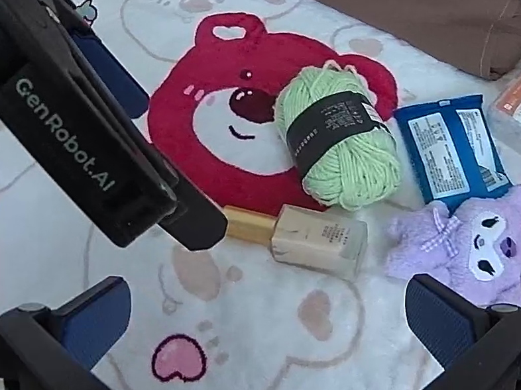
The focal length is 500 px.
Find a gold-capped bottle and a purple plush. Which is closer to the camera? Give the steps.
Gold-capped bottle: at (307, 237), depth ≈ 34.2 cm
Purple plush: at (466, 247), depth ≈ 31.0 cm
Depths: 31.0 < 34.2
Closer: purple plush
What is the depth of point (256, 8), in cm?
55.4
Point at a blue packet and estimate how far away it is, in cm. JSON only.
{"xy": [449, 147], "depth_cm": 37.8}
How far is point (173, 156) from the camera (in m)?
0.432
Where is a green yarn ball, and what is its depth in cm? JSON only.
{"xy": [340, 134], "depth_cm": 34.3}
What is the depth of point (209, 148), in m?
0.433
